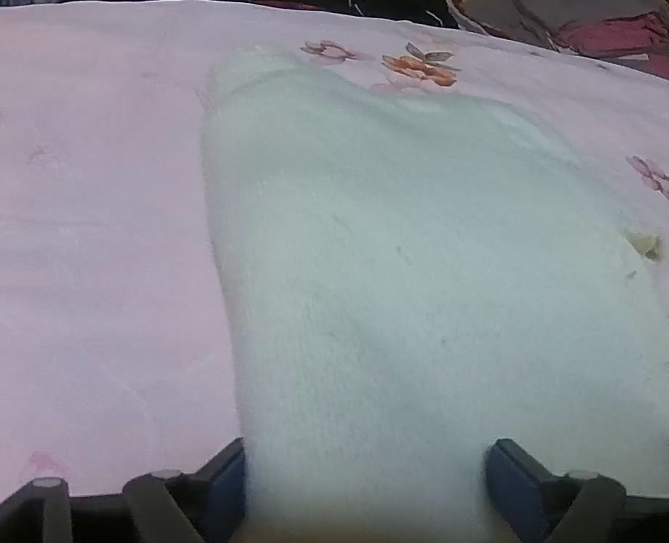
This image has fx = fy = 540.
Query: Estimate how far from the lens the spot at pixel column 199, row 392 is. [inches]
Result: 7
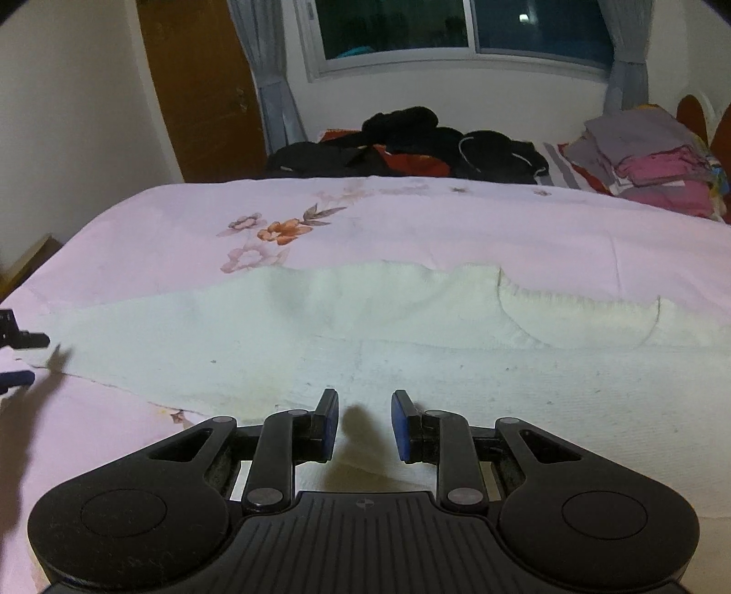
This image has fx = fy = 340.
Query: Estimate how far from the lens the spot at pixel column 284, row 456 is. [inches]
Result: 3
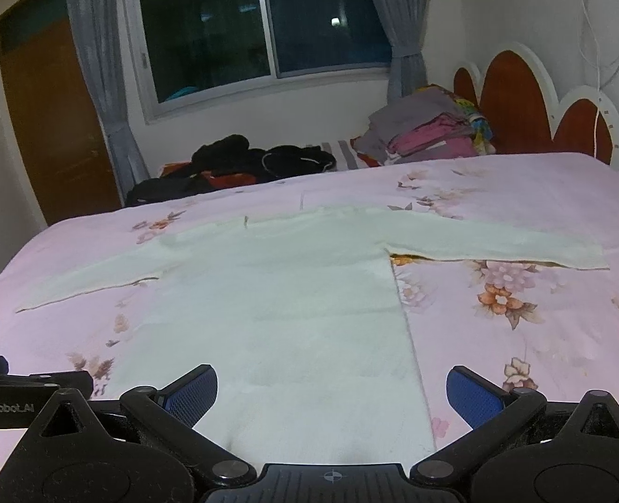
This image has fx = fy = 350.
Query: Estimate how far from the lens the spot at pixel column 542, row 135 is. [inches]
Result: 49
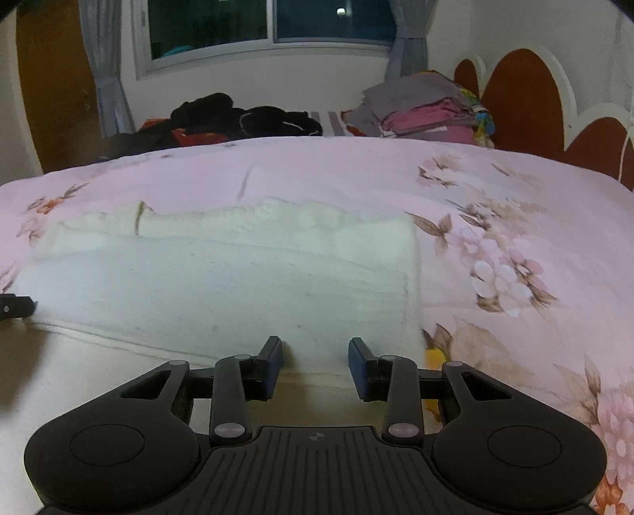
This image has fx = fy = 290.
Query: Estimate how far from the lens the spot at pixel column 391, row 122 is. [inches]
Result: 46
